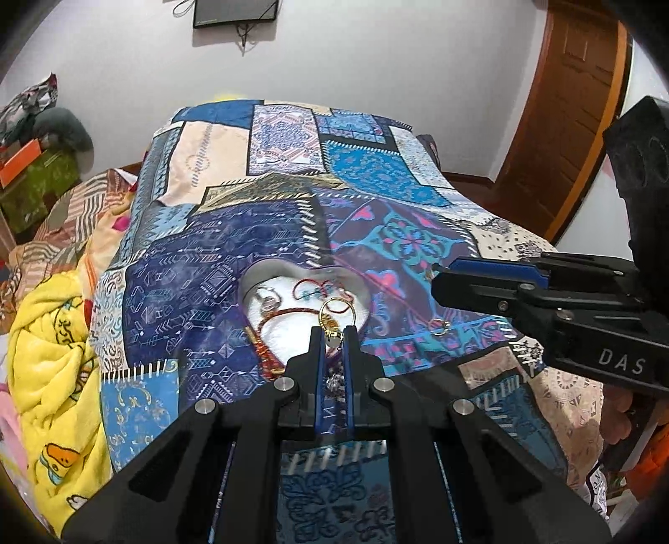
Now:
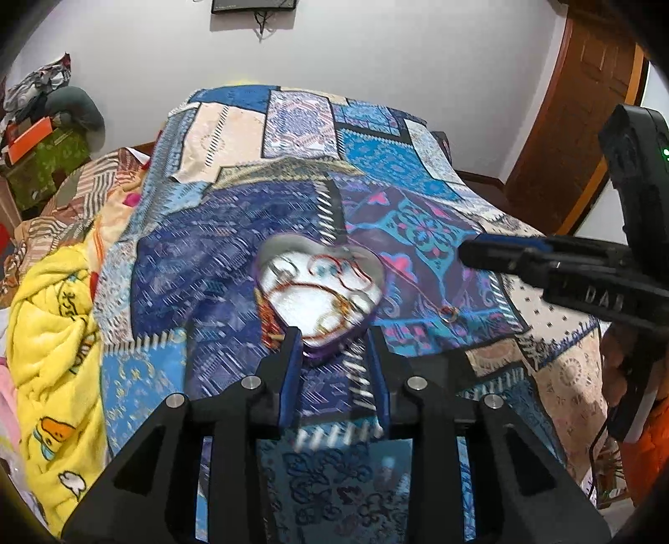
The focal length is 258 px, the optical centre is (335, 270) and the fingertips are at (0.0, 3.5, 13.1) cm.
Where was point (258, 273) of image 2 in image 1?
[243, 300]
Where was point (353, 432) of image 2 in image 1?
[345, 453]
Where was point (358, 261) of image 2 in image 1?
[343, 281]
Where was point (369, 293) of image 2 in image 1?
[356, 314]
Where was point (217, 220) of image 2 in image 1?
[202, 246]
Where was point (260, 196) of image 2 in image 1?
[243, 219]
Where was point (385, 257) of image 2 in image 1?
[371, 275]
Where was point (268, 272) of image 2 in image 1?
[253, 300]
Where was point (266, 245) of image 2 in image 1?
[249, 272]
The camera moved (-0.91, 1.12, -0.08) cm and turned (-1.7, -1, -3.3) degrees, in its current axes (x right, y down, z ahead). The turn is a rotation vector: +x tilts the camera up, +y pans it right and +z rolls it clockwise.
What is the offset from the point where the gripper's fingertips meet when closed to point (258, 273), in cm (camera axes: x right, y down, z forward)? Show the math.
Match in image 1: (243, 300)
Lens distortion: too large to triangulate
Estimated depth ≈ 17.5 cm
Right of the camera ≈ -5.5 cm
Down from the camera ≈ 0.2 cm
Offset = (right, down, depth) − fingertips = (-5.5, 0.2, 17.5) − (0.0, 3.5, 13.1) = (-5.5, -3.3, 4.4) cm
If I closed now, would that point be between the fingertips? no
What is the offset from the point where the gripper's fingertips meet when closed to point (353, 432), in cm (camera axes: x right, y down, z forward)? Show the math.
Match in image 1: (345, 453)
Lens distortion: too large to triangulate
Estimated depth ≈ 13.6 cm
Right of the camera ≈ 1.1 cm
Down from the camera ≈ 10.0 cm
Offset = (right, down, depth) − fingertips = (1.1, 10.0, 13.6) − (0.0, 3.5, 13.1) = (1.1, 6.5, 0.5) cm
If I closed now, would that point be between the fingertips? no
